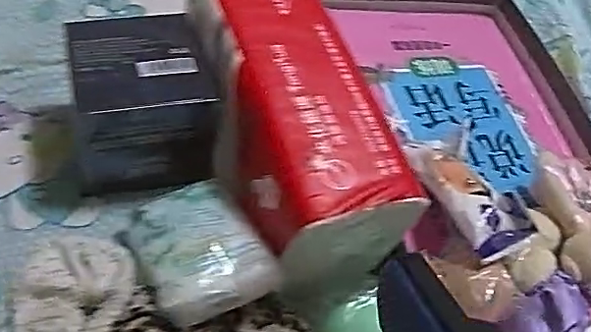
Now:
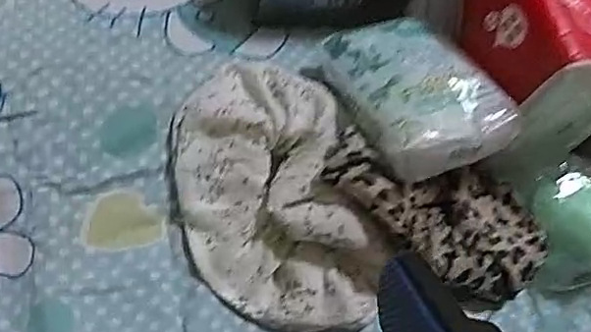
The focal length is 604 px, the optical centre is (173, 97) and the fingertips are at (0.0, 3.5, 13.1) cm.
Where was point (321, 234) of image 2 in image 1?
out of view
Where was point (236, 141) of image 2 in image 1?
[54, 301]
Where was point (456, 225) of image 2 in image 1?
out of view
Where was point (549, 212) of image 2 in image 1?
[337, 331]
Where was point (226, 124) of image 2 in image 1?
[45, 289]
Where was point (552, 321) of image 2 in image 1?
out of view
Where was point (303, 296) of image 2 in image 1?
out of view
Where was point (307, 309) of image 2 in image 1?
out of view
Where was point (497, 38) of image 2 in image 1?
[261, 201]
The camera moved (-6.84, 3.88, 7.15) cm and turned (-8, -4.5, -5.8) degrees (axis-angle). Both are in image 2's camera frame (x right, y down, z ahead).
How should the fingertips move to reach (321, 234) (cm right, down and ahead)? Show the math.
In image 1: out of view, so can't triangulate
Depth ≈ 19.9 cm
Right of the camera ≈ 5.1 cm
Down from the camera ≈ 4.7 cm
Offset = (right, down, depth) - fingertips = (5.1, 4.7, 19.9) - (0.0, 3.5, 13.1) = (5.1, 1.2, 6.8) cm
Between the fingers? no
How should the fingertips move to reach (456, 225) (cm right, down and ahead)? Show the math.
In image 1: out of view, so can't triangulate
Depth ≈ 21.9 cm
Right of the camera ≈ 11.3 cm
Down from the camera ≈ 5.1 cm
Offset = (right, down, depth) - fingertips = (11.3, 5.1, 21.9) - (0.0, 3.5, 13.1) = (11.3, 1.6, 8.8) cm
Between the fingers? no
